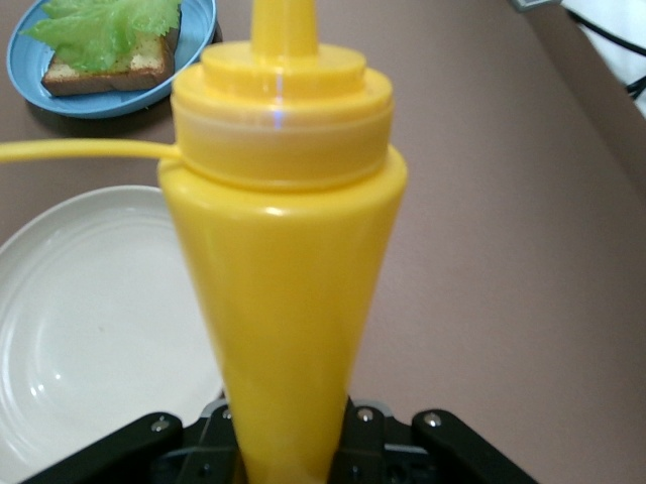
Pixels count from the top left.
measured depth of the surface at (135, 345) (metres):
0.258
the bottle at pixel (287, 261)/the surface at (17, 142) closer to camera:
bottle at pixel (287, 261)
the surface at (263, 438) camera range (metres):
0.095
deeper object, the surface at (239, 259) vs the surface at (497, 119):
surface at (497, 119)
